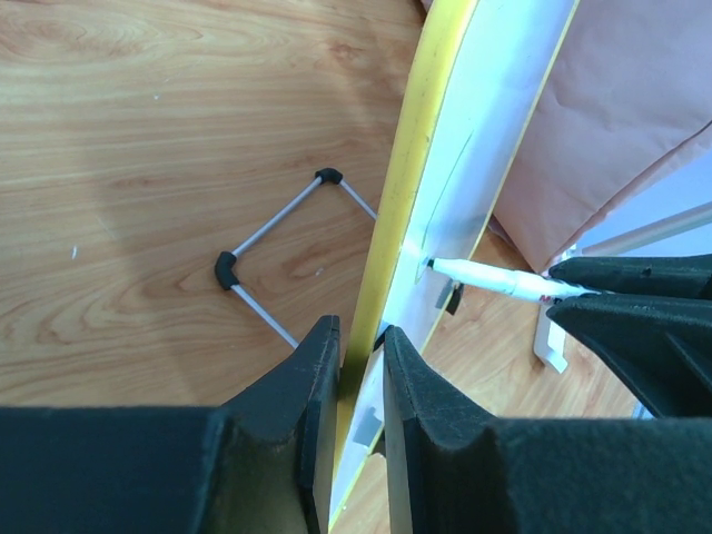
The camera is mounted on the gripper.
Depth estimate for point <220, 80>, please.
36.3 cm
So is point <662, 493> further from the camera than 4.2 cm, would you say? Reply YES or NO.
NO
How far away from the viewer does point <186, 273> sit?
29.0 cm
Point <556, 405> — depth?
53.7 cm
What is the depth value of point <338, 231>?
39.1 cm
